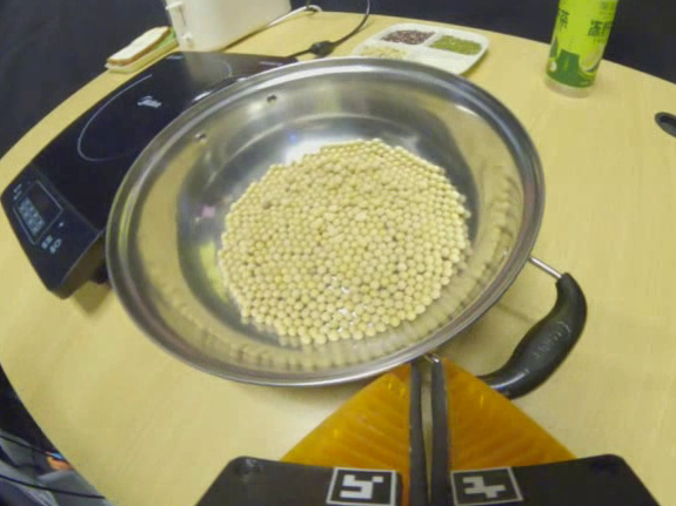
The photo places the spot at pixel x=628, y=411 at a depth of 15.2 cm.
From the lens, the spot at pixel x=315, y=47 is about 45.8 cm away.
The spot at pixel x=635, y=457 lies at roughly 13.3 cm from the camera.
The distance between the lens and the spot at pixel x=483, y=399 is 11.1 cm.
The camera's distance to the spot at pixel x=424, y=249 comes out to 22.6 cm.
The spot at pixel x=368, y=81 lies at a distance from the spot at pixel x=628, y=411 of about 31.3 cm.
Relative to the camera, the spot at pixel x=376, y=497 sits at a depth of 6.4 cm.
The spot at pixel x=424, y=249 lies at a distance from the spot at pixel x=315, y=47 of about 40.8 cm.
